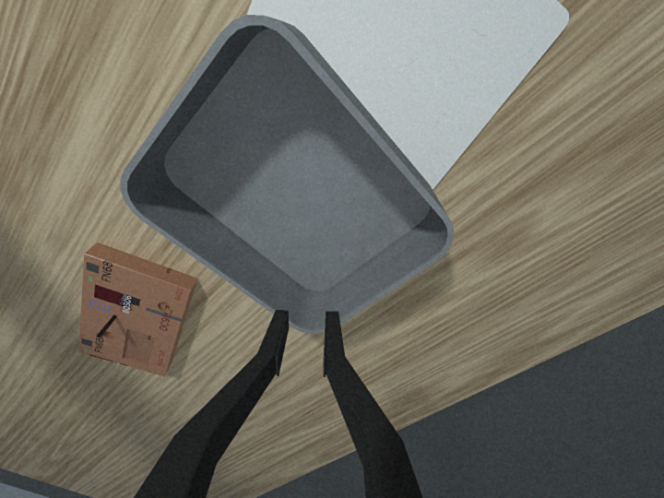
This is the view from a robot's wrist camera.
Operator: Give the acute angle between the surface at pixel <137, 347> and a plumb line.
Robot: 90°.
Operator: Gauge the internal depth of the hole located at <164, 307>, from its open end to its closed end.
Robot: 0.4 centimetres.
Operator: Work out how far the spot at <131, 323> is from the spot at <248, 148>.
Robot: 28.8 centimetres.
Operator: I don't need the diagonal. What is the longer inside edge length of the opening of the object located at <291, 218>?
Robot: 23.0 centimetres.
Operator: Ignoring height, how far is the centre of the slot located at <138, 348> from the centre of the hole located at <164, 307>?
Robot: 9.9 centimetres.
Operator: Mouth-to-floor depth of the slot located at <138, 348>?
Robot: 0.4 centimetres.
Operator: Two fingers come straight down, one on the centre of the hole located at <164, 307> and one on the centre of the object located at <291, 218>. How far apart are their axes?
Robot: 23.4 centimetres.
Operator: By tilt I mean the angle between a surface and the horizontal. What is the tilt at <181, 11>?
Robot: 0°.
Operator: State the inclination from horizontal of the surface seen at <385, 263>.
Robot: 90°.
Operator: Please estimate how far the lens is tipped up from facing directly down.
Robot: 33°.
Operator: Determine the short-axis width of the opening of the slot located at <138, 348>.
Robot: 3.6 centimetres.
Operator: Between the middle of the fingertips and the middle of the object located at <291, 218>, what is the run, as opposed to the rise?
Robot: 3.8 centimetres.
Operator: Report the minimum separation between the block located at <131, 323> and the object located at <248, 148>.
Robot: 8.8 centimetres.
